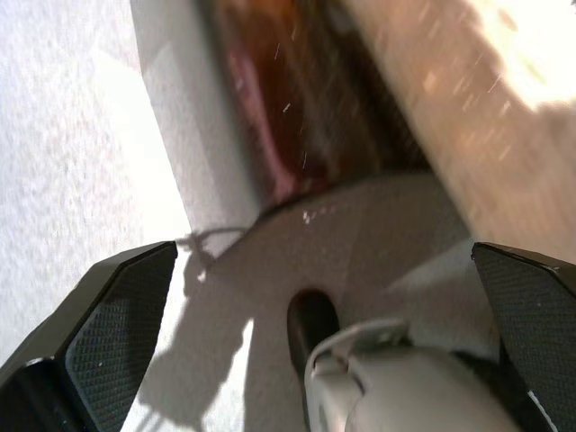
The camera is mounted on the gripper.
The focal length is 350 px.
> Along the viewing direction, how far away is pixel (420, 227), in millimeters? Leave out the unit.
496
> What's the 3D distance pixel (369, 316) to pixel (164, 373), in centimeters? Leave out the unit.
27.0
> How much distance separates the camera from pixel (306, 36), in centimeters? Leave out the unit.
13.9
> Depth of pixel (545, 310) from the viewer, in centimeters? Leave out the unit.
8.1
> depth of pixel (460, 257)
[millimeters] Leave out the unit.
494
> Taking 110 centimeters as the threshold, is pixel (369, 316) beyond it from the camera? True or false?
false
